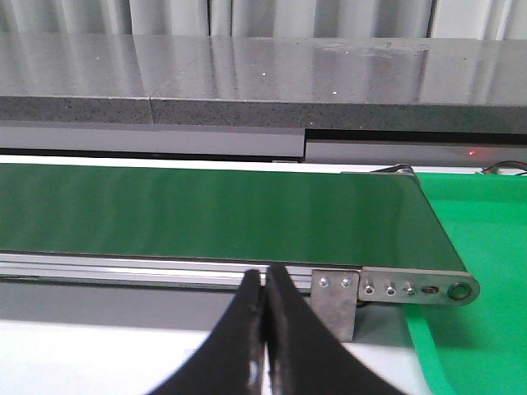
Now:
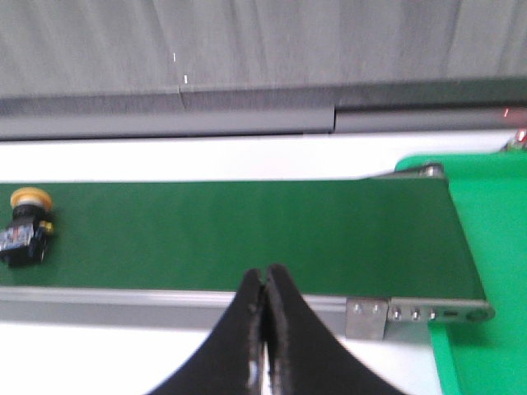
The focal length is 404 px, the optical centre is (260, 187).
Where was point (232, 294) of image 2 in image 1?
[178, 260]
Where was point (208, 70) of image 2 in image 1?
[182, 88]
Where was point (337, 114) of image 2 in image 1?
[307, 142]
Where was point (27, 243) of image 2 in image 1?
out of view
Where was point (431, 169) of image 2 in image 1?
[402, 168]
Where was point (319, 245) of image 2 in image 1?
[284, 222]
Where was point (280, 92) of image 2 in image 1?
[251, 109]
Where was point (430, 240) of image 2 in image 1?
[404, 222]
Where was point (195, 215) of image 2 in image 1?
[147, 194]
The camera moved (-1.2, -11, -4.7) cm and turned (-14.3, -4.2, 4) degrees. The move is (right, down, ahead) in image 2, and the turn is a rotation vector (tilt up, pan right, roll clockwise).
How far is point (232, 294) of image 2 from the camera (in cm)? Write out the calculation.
Same point in image 1: (178, 260)
Lens distortion: small
Without the rotation = (178, 260) rotated by (14.3, 4.2, -4) degrees = (211, 162)
Shift in y = 162 - 294 = -132 px
Pixels from centre = 162 - 187 = -25 px
Depth = (focal length * move down - pixels from centre * move ahead) / shift = (404 * (-11) - (-25) * (-4.7)) / (-132) = (-4444 - 117.5) / (-132) = -4561.5 / (-132) = 34.6 cm
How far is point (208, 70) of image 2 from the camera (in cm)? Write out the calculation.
Same point in image 1: (182, 88)
Lens distortion: small
Without the rotation = (182, 88) rotated by (14.3, 4.2, -4) degrees = (195, -21)
Shift in y = -21 - 70 = -91 px
Pixels from centre = -21 - 187 = -208 px
Depth = (focal length * move down - pixels from centre * move ahead) / shift = (404 * (-11) - (-208) * (-4.7)) / (-91) = (-4444 - 977.6) / (-91) = -5421.6 / (-91) = 59.6 cm
